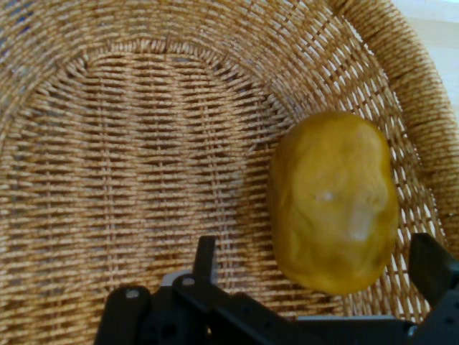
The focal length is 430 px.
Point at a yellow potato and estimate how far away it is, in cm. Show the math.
Pixel: (333, 205)
Edges: (321, 113), (344, 293)
Apparent span = √((344 − 321)² + (293 − 113)²) = 181 px
Actual span ≈ 8.9 cm
Depth = focal length × actual span ÷ apparent span = 430 × 8.9 ÷ 181 = 21.1 cm
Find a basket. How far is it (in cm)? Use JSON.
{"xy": [147, 111], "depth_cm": 25.1}
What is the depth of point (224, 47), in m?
0.270
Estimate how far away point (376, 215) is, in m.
0.197
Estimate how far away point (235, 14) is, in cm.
26.7
